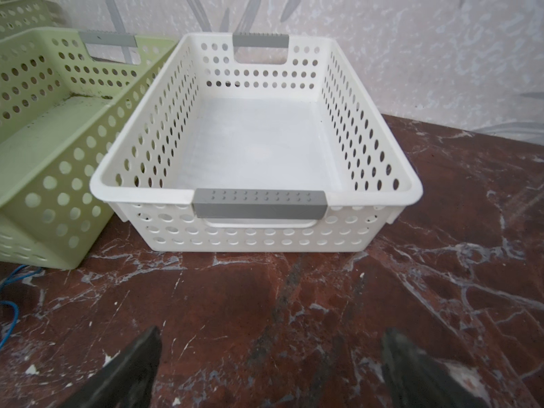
I'd like to know the distance between the spot at (41, 169) and the white basket @ (253, 148). Roughly is fine. around 20 cm
Distance of the white basket @ (253, 148) from the lens? Roughly is fine. around 30 cm
The spot at (527, 74) — depth? Roughly is fine. around 33 cm
Estimate the distance between the camera and the spot at (166, 321). Roughly is fine. around 17 cm
camera-to-spot at (422, 92) minus camera-to-spot at (161, 208)? Roughly is fine. around 22 cm
The spot at (41, 169) and the spot at (408, 389): which is further from the camera? the spot at (41, 169)
Tell me the distance from the viewpoint to the spot at (401, 349). Roughly is fine. around 8 cm
